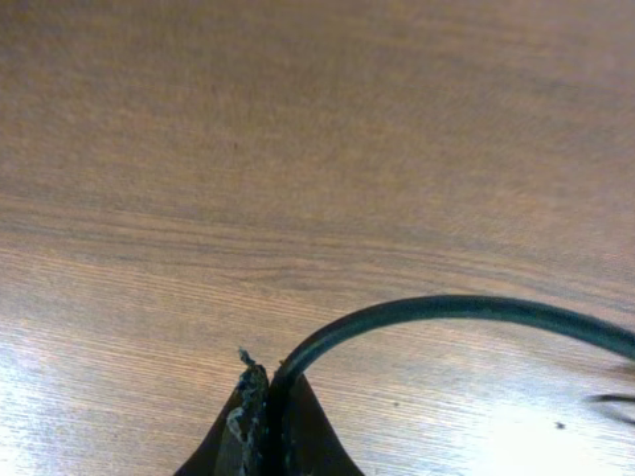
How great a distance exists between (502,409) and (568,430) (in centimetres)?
4.9

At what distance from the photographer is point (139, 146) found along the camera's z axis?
0.277 metres

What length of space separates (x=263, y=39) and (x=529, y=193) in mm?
207

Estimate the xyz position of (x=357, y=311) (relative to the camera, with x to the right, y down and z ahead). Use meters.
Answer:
(0.026, 0.049, 0.292)

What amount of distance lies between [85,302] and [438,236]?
0.241 meters

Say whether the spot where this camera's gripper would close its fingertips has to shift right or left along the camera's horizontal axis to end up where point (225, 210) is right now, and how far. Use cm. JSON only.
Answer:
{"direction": "left", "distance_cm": 5.3}

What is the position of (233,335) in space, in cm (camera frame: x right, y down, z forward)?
(-5.7, 6.5, 28.4)

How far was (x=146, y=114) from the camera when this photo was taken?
0.277 meters

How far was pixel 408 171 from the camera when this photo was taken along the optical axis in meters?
0.294

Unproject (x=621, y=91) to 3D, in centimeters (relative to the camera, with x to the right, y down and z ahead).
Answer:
(20.5, -9.9, 30.6)

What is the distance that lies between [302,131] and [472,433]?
0.235 metres

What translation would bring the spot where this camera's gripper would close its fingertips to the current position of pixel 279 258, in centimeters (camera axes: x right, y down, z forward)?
(-1.7, -2.0, 19.2)

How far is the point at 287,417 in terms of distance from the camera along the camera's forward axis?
7.3 cm

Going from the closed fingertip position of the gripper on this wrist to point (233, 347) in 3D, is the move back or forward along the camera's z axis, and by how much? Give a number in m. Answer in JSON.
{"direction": "forward", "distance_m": 0.190}

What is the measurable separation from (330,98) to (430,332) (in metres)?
0.171

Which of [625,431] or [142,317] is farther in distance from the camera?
[625,431]

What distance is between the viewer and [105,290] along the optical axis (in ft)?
0.906

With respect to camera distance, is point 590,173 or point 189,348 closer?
point 189,348

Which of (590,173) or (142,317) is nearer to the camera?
(142,317)

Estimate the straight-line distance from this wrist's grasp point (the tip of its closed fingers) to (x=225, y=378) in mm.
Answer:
206

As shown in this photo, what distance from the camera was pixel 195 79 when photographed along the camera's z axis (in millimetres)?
280

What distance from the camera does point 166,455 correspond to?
0.923 feet

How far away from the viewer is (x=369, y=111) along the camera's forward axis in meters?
0.291

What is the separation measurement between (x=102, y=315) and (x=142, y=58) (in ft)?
0.570

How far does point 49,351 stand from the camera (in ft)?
0.896
